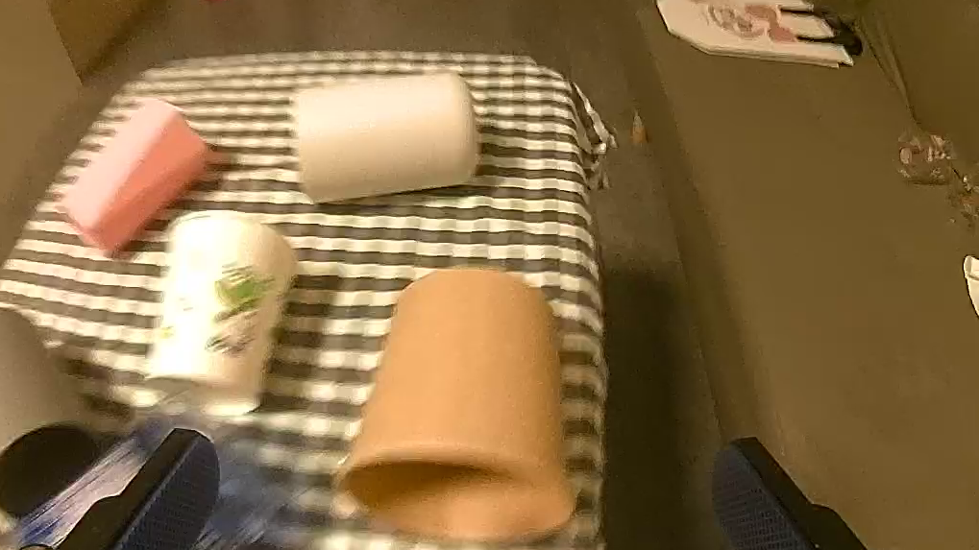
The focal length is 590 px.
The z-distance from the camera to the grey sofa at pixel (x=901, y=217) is sixty-two centimetres.
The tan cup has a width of seven centimetres.
